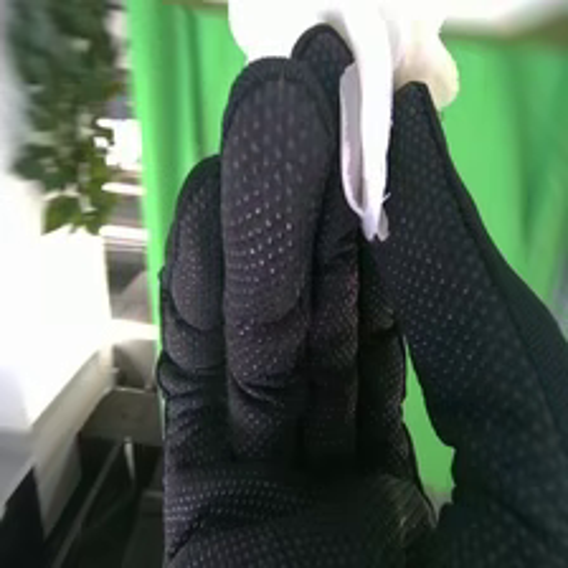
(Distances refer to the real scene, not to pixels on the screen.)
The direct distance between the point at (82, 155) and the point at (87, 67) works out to 0.43 meters.
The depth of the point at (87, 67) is 2.28 meters.
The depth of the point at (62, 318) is 2.65 meters.
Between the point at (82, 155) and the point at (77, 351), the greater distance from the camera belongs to the point at (77, 351).
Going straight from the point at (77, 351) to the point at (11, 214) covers 0.96 meters.
